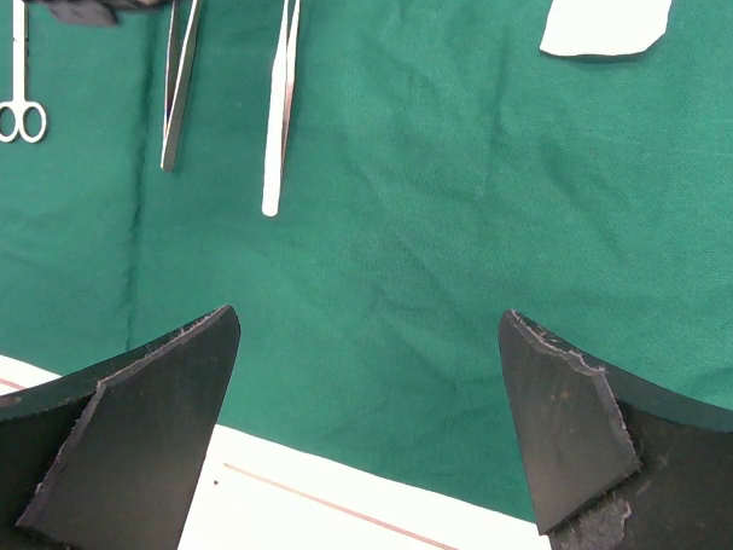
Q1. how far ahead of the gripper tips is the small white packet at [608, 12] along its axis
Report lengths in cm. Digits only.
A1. 14.7

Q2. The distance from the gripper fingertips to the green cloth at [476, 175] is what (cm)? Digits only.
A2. 12.6

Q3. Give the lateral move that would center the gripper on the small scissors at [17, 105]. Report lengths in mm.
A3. 266 left

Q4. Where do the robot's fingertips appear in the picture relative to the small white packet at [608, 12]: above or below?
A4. Below

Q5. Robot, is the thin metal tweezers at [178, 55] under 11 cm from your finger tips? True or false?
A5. False

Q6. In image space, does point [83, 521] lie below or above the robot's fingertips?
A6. Below

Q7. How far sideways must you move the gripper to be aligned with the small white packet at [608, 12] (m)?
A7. 0.108 right

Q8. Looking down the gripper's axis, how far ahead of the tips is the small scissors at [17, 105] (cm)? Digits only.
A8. 22.5

